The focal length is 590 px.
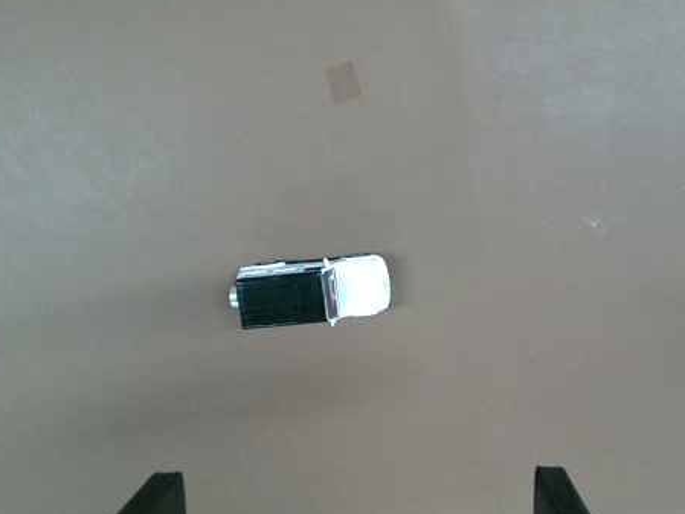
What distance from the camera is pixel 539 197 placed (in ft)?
1.614

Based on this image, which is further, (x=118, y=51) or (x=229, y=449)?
(x=229, y=449)

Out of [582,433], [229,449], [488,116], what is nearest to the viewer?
[488,116]

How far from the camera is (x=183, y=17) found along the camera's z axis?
50.1 centimetres

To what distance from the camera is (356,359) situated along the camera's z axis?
0.534 m

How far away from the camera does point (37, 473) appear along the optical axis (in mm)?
583

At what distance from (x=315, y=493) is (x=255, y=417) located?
93 mm

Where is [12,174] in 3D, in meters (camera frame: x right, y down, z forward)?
(-0.284, -0.071, 0.539)

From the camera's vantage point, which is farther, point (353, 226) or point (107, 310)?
point (107, 310)

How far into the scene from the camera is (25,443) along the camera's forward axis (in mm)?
580

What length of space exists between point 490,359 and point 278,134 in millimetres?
270

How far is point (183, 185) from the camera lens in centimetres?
52.5

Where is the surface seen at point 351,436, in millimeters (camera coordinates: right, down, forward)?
(9, 166, 546)

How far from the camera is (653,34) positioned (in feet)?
1.511

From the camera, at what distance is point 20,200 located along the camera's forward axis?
54.2 centimetres

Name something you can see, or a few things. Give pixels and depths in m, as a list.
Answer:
- jeep toy [311,295]: 0.487 m

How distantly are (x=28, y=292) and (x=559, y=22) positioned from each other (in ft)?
1.693

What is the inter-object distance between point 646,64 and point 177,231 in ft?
1.383
